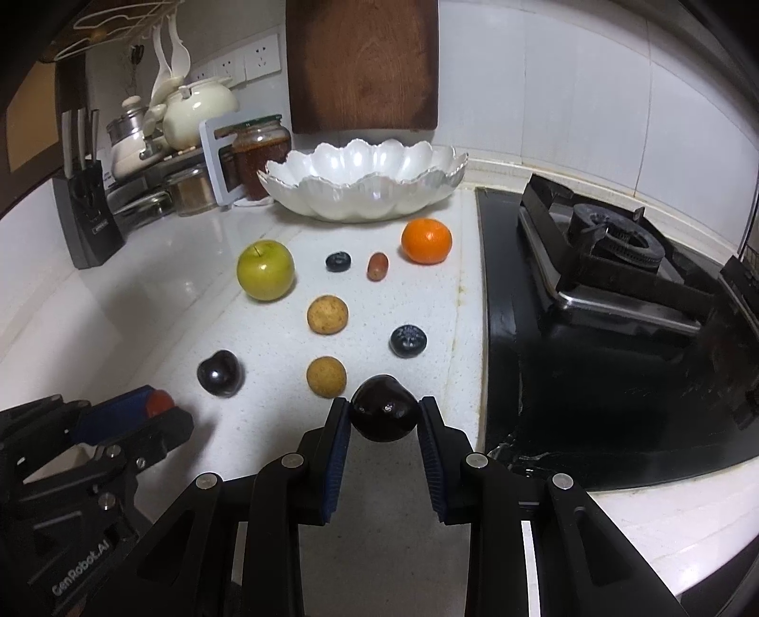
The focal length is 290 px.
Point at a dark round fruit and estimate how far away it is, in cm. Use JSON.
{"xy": [383, 412], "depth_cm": 11.0}
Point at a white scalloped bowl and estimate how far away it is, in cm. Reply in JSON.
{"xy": [356, 182], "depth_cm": 25.5}
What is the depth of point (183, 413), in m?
0.109
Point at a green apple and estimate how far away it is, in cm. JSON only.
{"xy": [264, 264], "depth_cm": 20.4}
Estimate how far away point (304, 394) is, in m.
0.165
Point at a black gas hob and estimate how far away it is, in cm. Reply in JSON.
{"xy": [597, 423], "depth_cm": 12.9}
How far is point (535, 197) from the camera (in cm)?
27.2
